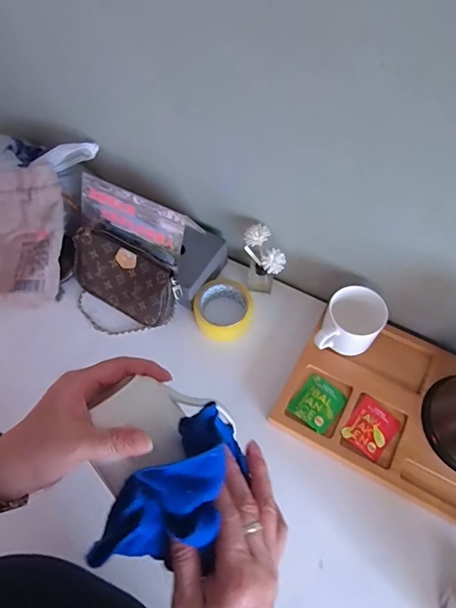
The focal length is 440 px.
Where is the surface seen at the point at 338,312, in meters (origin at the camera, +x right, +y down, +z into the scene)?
(0.163, 0.012, 0.642)

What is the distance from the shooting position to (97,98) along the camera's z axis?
967 mm

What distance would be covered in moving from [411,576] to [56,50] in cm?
107.6

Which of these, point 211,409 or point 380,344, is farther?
point 380,344

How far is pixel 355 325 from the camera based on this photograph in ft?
2.050

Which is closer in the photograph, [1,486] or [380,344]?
[1,486]

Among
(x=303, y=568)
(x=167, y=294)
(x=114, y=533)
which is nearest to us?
(x=114, y=533)

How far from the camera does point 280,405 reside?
0.641 metres

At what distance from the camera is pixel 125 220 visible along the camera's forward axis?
2.276 feet

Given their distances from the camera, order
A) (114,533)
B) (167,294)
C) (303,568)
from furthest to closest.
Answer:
(167,294) > (303,568) > (114,533)

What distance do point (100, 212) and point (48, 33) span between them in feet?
1.377

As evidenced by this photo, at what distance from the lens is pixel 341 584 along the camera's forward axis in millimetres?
554

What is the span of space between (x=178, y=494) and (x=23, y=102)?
96.8 cm

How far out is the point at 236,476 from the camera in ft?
1.078

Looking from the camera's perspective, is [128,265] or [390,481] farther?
[128,265]

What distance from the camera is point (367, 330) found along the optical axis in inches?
24.42

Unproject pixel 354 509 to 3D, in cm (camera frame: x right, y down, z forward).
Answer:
(17.1, 27.8, 58.8)

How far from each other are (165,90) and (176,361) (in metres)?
0.634

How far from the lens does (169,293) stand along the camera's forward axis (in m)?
0.678

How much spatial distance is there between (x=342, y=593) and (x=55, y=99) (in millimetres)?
1063

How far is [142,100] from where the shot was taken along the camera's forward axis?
984 millimetres

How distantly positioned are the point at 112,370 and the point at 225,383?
35.5 cm

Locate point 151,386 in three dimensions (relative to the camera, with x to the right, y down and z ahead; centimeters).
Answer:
(-6.1, 6.6, 34.6)
